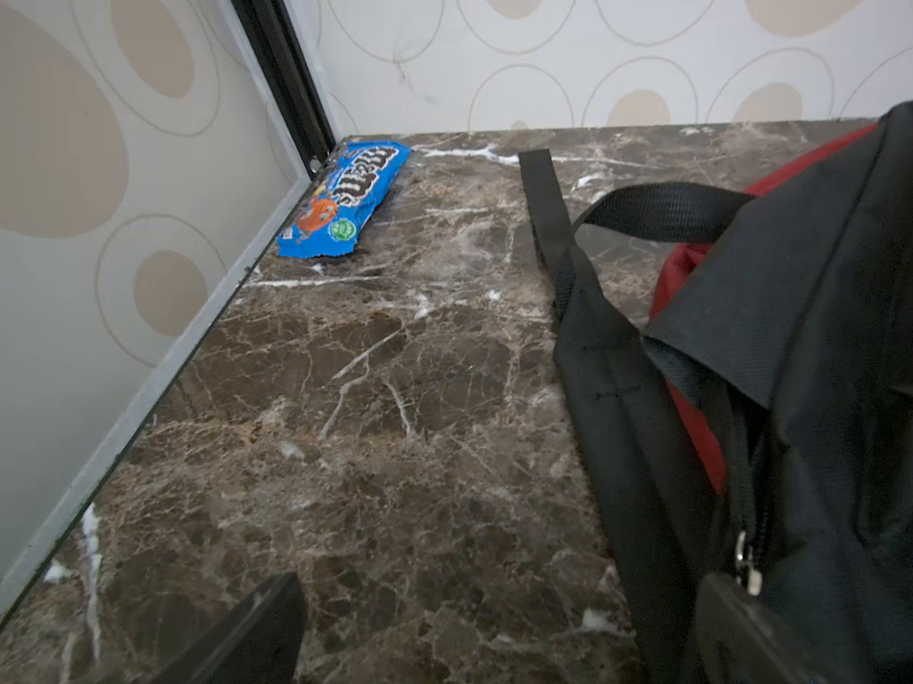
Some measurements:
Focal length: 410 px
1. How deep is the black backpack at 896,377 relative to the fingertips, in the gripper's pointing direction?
Still 5 centimetres.
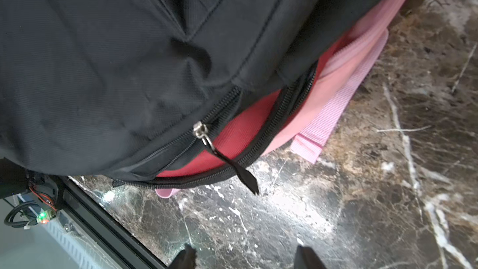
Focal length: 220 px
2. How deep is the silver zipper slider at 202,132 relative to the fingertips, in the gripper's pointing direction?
Still 5 centimetres.
